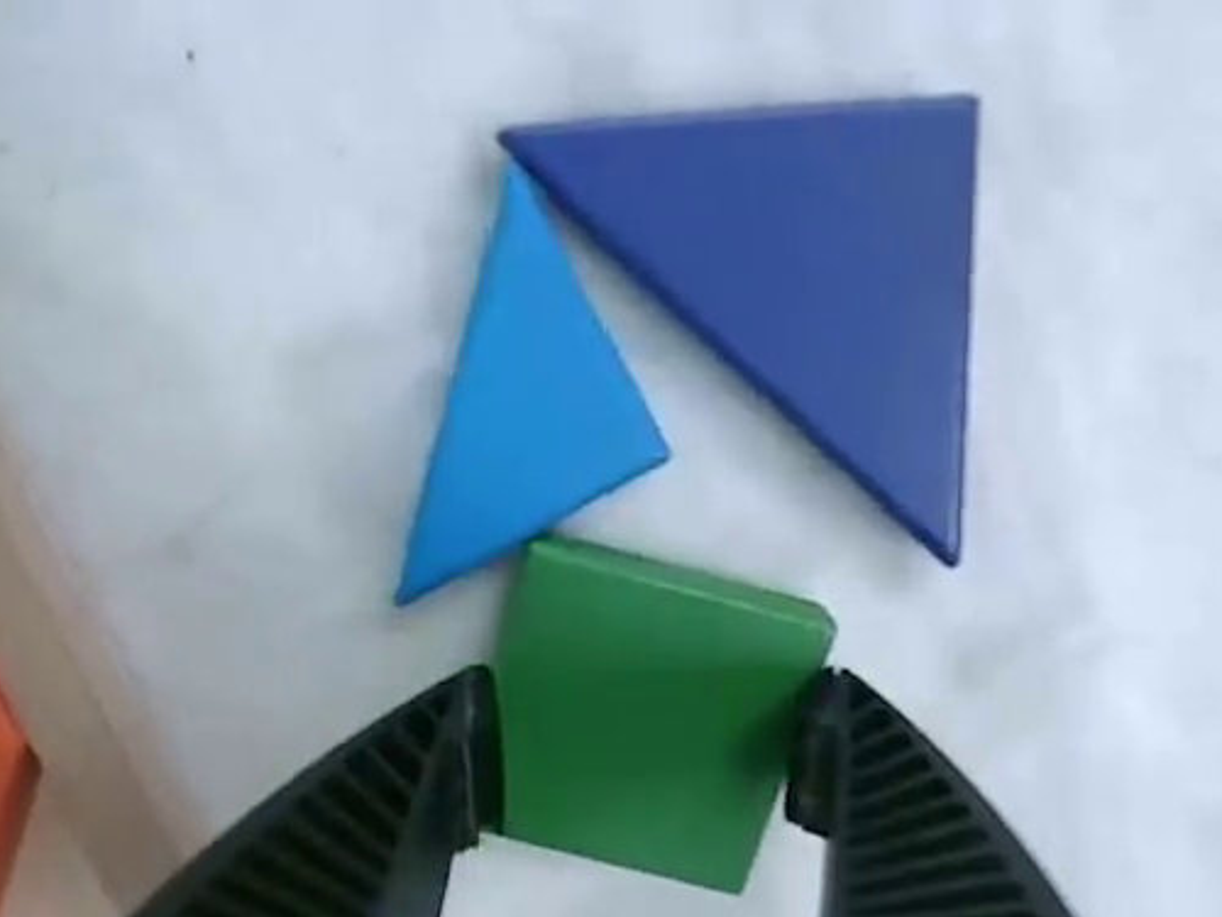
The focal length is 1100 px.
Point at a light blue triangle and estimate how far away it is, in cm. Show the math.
Pixel: (531, 404)
Opposite edges: (451, 382), (663, 438)
Size in pixels = sqrt((663 - 451)^2 + (438 - 382)^2) = 219 px
Actual size ≈ 2.4 cm
Distance from the camera = focal length * actual size / size in pixels = 1100 * 2.4 / 219 = 12.1 cm
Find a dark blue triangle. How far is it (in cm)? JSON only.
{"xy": [812, 233], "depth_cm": 11.2}
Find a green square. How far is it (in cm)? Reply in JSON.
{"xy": [653, 646], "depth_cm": 12.4}
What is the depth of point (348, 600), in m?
0.13
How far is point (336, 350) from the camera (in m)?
0.12
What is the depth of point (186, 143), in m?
0.12
